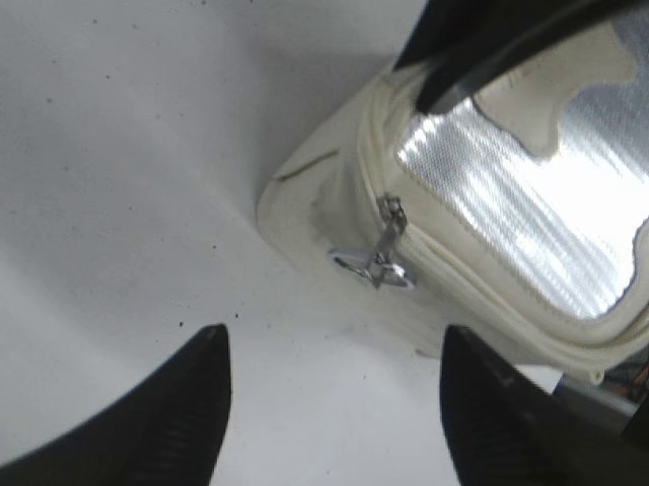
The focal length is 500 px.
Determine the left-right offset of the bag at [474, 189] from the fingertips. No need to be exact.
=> For the bag: 5 cm to the right.
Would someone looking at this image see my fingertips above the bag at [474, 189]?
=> No.
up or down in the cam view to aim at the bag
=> The gripper should go up.
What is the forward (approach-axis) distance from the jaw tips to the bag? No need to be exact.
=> 7 cm or so.
